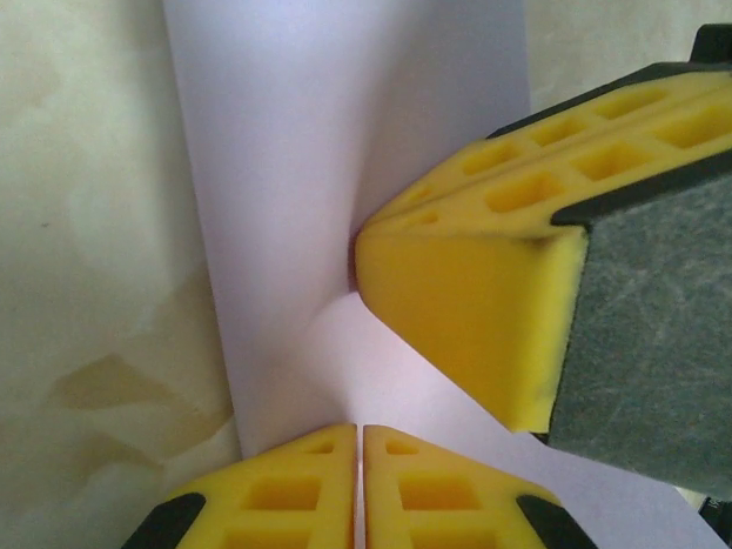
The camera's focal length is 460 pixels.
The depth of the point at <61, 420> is 60 mm.
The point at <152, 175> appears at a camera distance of 63 mm.
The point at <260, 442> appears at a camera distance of 80 mm.
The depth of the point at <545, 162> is 72 mm.
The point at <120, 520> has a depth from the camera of 66 mm.
